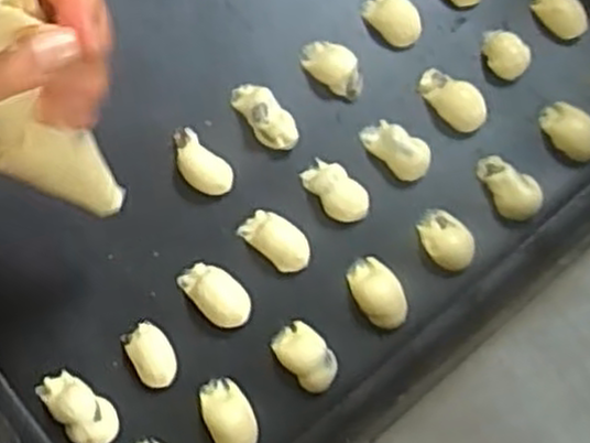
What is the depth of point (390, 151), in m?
0.432
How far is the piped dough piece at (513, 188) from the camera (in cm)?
43.5
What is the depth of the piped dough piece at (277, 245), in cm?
42.6
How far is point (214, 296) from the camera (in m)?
0.412
